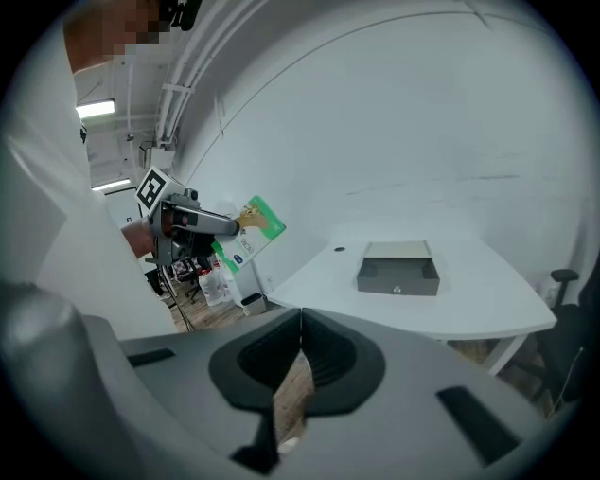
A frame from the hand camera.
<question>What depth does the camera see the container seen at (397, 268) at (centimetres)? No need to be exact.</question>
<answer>42cm.</answer>
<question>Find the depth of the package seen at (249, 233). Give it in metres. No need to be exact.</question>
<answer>0.22m.</answer>
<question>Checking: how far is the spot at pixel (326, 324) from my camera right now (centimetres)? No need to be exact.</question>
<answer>8cm.</answer>
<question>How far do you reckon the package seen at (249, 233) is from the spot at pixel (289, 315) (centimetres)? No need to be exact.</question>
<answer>16cm.</answer>
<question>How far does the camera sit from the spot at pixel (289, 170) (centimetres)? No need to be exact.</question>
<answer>89cm.</answer>
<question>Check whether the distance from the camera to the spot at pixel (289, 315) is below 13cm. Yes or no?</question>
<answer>Yes.</answer>
